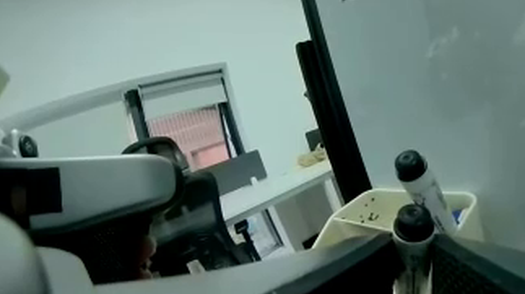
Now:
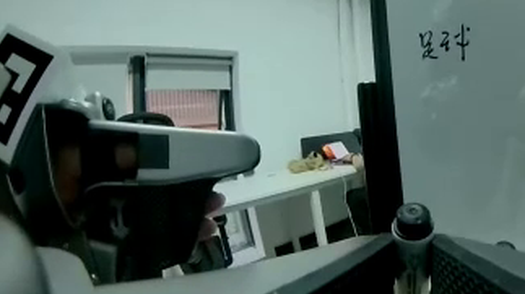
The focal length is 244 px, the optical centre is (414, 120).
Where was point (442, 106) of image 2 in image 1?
[369, 43]
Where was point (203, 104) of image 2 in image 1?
[205, 122]
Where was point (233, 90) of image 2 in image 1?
[229, 101]
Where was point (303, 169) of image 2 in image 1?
[312, 162]
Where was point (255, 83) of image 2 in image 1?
[250, 89]
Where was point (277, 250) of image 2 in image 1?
[303, 245]
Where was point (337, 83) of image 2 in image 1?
hidden
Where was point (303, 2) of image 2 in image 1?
out of view
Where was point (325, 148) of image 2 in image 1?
hidden
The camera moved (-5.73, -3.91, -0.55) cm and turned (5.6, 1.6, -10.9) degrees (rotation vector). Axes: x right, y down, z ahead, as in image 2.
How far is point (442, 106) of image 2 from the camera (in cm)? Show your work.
Match in image 1: (369, 43)
Lens distortion: small
Without the rotation = (369, 43) rotated by (-5.6, -1.6, 10.9) degrees = (376, 61)
Disparity in x = 376 − 442 = -66 px
Pixels from centre = 376 − 414 = -38 px
Depth = (focal length × move right − pixels from centre × move ahead) ÷ disparity = (244 × (-5.73) − (-38) × (-0.55)) ÷ (-66) = (-1398.12 − 20.9) ÷ (-66) = -1419.02 ÷ (-66) = 21.5 cm
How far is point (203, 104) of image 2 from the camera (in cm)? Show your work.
Match in image 1: (205, 122)
Lens distortion: too large to triangulate
Depth by eye ≈ 175.2 cm
